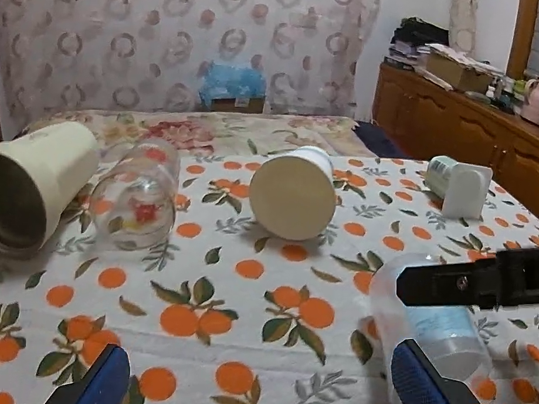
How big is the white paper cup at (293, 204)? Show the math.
True span ≈ 7.2 cm
Opposite edges: (287, 153), (298, 240)
Span in pixels = sqrt((298 - 287)^2 + (240 - 153)^2) = 88 px
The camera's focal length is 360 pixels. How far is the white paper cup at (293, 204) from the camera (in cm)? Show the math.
Distance from the camera = focal length * true span / span in pixels = 360 * 7.2 / 88 = 29.5 cm
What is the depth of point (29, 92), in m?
1.69
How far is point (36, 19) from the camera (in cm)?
145.1
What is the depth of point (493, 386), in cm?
19.2
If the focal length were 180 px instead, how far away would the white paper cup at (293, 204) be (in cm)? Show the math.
Distance from the camera = focal length * true span / span in pixels = 180 * 7.2 / 88 = 14.7 cm
